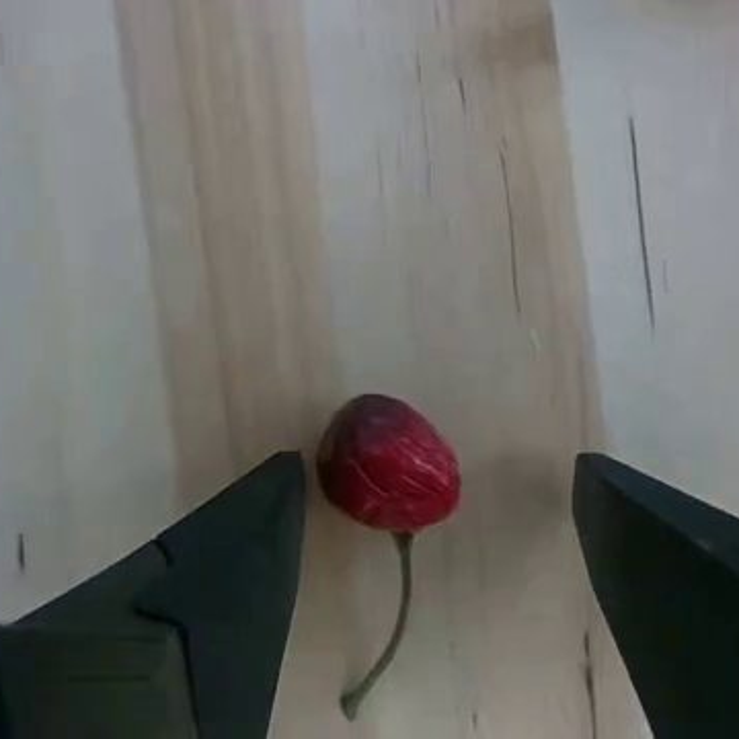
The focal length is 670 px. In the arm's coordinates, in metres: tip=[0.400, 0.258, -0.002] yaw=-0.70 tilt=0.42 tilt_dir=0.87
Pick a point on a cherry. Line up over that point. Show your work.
Cherry: pixel (386, 462)
Going straight down, the gripper lands at: (458, 478)
Error right in the image ~ -0.012 m
Error up in the image ~ 0.005 m
Image right, in the arm's axes = (cos(yaw), sin(yaw)) = (cos(-0.70), sin(-0.70)) = (0.765, -0.644)
Image up, in the arm's axes = (-sin(yaw), cos(yaw)) = (0.644, 0.765)
Move = error right * image right + error up * image up = -0.012 * (0.765, -0.644) + 0.005 * (0.644, 0.765) = (-0.006, 0.012) m
Target = tip + move = (0.400, 0.258) + (-0.006, 0.012) = (0.394, 0.270) m
Length of the move = sqrt((-0.006)**2 + 0.012**2) = 0.013 m
Already lined up (within 0.02 m)? 0.013 < 0.02, so yes
